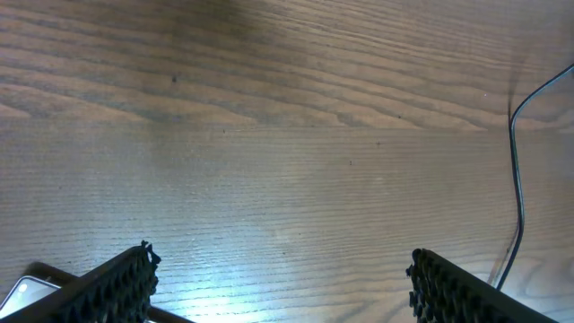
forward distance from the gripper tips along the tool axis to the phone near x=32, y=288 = 0.070 meters.
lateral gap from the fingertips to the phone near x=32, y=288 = Left by 0.177 meters.
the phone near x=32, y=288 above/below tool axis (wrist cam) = Down by 0.094 meters.
